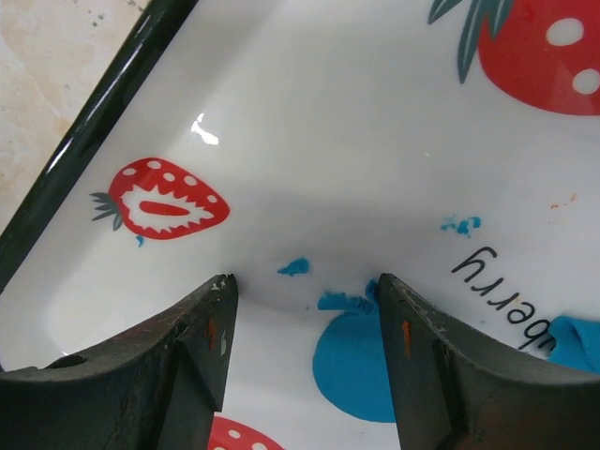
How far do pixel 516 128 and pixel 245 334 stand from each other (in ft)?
0.40

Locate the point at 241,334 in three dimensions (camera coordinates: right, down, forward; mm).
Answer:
(-23, 44, 162)

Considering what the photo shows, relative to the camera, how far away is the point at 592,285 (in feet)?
0.48

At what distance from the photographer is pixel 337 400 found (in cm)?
17.2

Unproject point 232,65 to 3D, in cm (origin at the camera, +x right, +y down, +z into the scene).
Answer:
(-2.0, -4.7, 11.9)

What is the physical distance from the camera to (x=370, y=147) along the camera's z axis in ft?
0.42

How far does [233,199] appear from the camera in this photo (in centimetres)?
13.8

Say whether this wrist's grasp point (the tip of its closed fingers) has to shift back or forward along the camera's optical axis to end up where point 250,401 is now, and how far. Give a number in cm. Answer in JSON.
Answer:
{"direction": "forward", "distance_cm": 3.0}

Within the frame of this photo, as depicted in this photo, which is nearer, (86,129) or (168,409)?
(168,409)

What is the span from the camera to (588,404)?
0.04 meters

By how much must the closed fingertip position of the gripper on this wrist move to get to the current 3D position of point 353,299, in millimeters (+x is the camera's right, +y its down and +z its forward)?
(19, 7, 3)

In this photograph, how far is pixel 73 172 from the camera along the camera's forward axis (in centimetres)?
13.0

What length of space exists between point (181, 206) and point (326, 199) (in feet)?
0.16

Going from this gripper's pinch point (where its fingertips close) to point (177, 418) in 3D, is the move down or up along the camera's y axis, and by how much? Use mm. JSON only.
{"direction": "down", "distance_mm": 21}

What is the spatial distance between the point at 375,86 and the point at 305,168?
0.03 metres

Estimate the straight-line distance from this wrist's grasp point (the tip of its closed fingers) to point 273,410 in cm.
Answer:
7.0

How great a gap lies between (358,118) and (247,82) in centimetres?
3.5

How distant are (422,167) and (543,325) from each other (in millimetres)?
85

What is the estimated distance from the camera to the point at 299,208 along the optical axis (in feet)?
0.45

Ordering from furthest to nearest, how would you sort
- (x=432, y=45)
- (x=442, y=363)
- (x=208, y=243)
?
(x=208, y=243)
(x=432, y=45)
(x=442, y=363)

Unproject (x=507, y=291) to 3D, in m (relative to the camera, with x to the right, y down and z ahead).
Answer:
(0.078, 0.025, 0.149)

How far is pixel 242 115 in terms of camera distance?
125mm

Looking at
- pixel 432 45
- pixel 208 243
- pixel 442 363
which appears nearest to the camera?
pixel 442 363

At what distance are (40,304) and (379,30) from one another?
0.16 metres

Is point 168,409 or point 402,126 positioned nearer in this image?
point 168,409

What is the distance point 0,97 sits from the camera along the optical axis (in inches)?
5.12

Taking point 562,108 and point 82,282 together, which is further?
point 82,282
